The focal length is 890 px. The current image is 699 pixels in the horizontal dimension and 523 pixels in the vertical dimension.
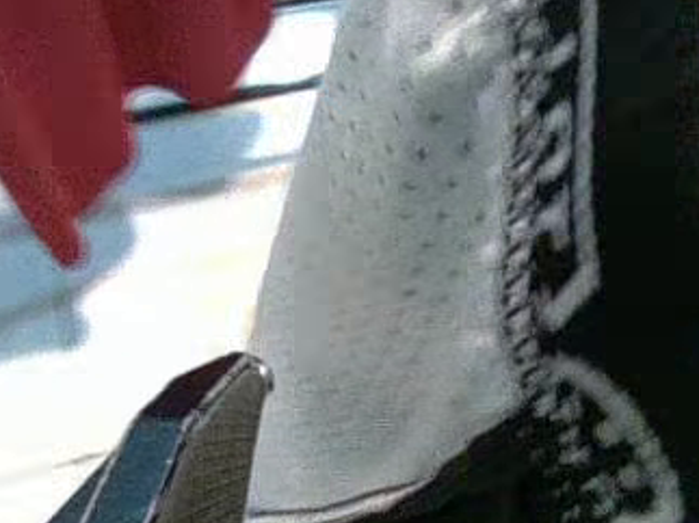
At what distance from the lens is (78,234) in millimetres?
730

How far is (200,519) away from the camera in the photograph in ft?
0.28

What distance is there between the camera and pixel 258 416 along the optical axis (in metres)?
0.11

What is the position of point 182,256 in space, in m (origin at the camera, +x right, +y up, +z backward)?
(-0.160, 0.006, -0.888)

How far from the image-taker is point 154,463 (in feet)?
0.27

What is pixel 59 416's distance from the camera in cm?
81.2

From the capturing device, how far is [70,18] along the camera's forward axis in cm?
63.2

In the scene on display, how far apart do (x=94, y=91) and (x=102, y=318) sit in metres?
0.26

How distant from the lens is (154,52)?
0.71 meters

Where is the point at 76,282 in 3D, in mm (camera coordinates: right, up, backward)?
(-256, -20, -876)

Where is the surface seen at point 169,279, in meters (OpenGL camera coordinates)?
(-0.170, -0.018, -0.875)

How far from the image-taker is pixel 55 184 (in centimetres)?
68.8

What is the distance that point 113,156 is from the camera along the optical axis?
2.400ft
